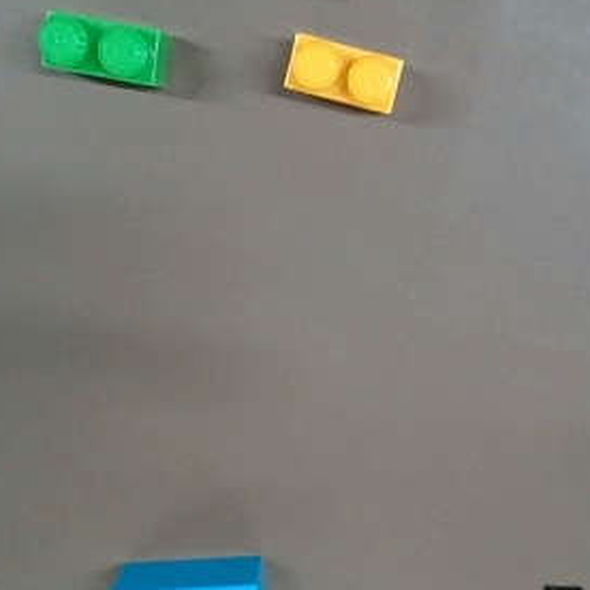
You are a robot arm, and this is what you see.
Check the length of the yellow block.
=> Around 0.059 metres long.
Looking at the yellow block, how wide is it?
=> Probably around 0.031 metres.
How much distance separates the camera from the green brick?
=> I'd say 0.438 metres.
What distance is the yellow block from the camera at?
=> I'd say 0.448 metres.
